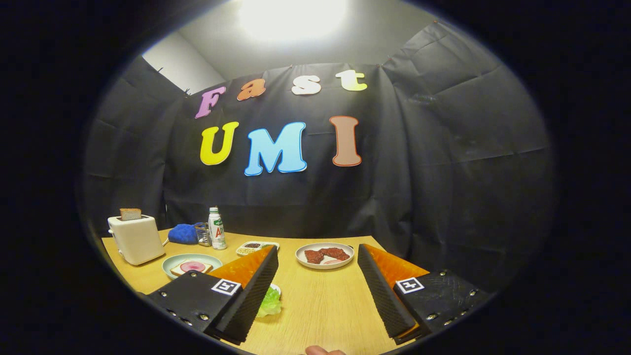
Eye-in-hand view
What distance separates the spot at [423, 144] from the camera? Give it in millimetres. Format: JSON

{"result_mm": 657}

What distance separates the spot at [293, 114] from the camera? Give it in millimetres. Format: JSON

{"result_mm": 825}

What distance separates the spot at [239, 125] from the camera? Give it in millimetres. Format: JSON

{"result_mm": 841}

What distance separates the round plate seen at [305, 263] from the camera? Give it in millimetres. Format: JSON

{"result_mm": 430}

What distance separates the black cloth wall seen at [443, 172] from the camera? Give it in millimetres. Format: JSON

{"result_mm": 583}

